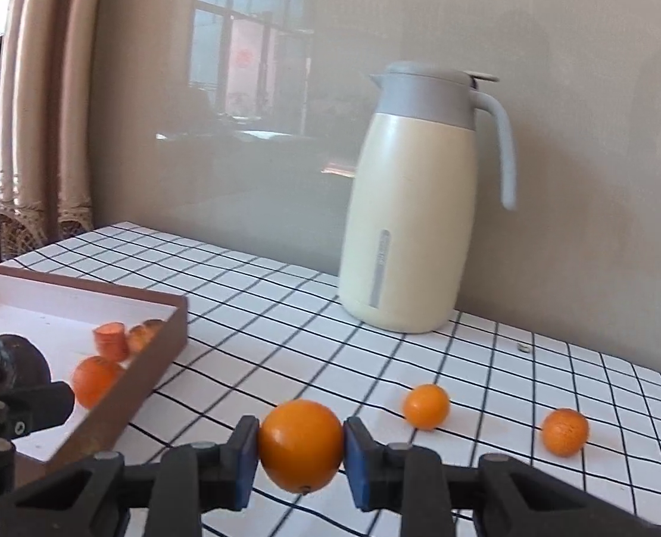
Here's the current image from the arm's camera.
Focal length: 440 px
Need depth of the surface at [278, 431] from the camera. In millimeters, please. 126 millimeters.
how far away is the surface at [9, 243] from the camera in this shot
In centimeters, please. 67.5 centimeters.
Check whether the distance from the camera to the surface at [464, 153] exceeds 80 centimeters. No.
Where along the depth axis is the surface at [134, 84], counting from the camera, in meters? 0.666 meters.
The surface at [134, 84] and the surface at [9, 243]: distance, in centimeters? 37.4 centimeters.
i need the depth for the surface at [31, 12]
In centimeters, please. 53.5 centimeters.
